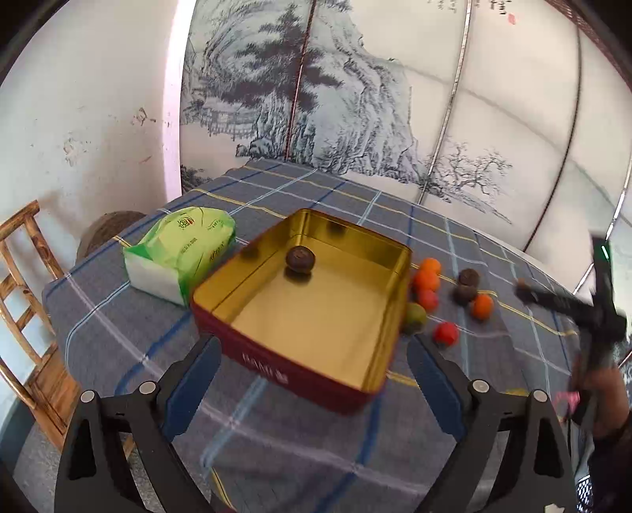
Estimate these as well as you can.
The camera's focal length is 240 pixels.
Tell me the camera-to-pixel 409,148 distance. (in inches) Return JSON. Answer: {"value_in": 26.6}
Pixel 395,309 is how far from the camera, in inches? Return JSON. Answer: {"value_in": 9.7}
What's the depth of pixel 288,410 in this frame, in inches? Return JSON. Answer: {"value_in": 6.9}
